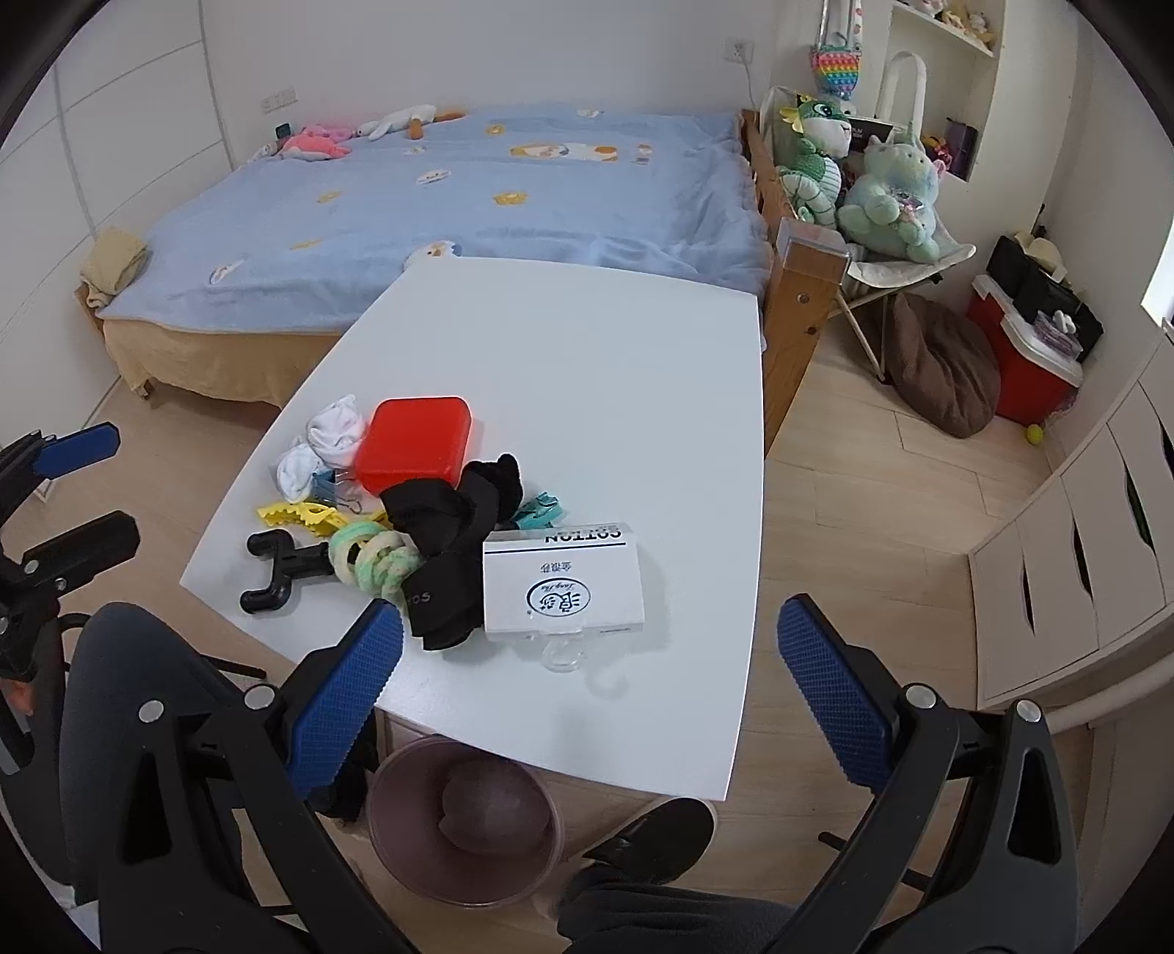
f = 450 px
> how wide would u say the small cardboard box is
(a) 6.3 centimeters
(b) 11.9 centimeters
(a) 6.3 centimeters
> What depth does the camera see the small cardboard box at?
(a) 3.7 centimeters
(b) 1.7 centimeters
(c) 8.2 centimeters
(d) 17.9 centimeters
(d) 17.9 centimeters
